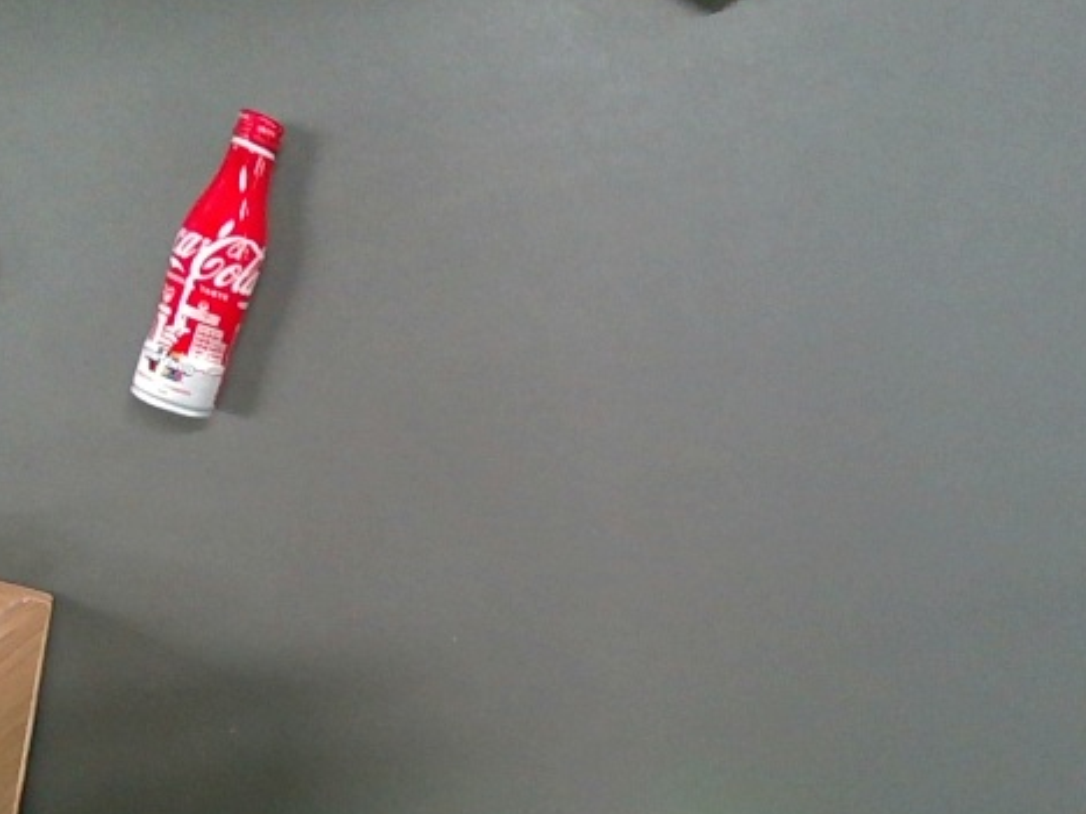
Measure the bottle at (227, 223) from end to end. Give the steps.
Actual size ~ 18.8 cm
Opposite edges: (165, 410), (264, 114)
Apparent size = sqrt((264 - 165)**2 + (410 - 114)**2) = 312 px
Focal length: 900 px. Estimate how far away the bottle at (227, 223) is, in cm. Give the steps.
Distance = focal length * actual size / apparent size = 900 * 18.8 / 312 = 54.2 cm
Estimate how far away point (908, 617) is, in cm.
64.9
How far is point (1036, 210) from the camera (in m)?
0.585
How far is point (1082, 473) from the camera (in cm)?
62.8
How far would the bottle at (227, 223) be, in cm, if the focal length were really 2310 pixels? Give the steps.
Distance = focal length * actual size / apparent size = 2310 * 18.8 / 312 = 139.2 cm
